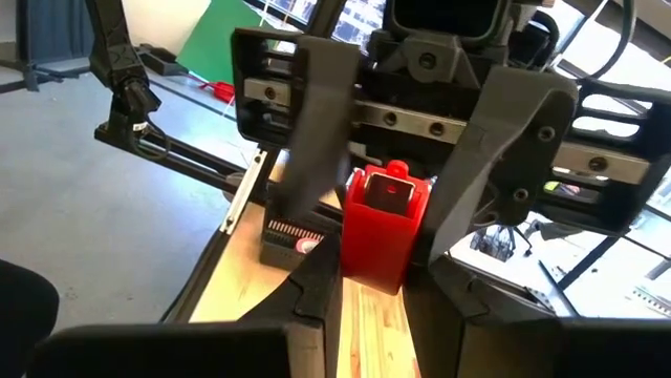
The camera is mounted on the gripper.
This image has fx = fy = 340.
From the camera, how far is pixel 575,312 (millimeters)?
2829
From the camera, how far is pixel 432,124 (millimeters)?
145
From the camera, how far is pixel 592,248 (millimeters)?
2976
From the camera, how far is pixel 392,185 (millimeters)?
85
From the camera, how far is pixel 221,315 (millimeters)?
424
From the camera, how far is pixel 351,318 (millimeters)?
519
